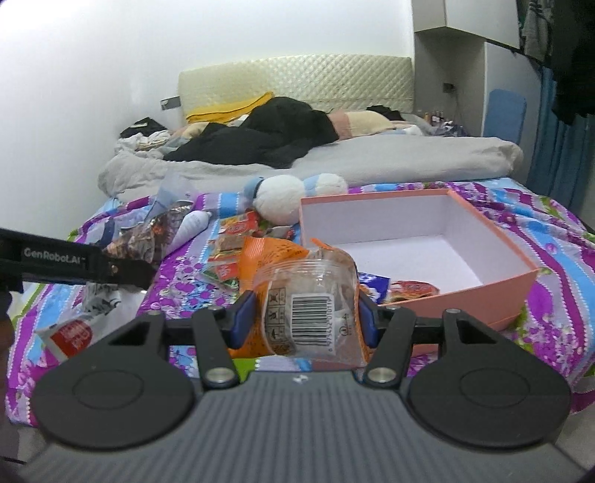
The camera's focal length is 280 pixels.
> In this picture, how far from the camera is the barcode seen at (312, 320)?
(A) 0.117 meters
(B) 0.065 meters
(A)
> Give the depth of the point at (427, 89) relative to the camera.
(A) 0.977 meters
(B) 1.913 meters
(B)
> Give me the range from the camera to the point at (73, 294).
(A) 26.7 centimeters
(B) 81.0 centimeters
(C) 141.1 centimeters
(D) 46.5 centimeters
(D)
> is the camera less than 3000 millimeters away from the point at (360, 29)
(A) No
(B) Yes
(B)
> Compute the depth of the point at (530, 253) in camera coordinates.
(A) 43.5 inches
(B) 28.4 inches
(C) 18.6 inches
(C)
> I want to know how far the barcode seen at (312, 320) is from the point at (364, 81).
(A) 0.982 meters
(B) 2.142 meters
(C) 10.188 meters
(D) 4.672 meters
(B)
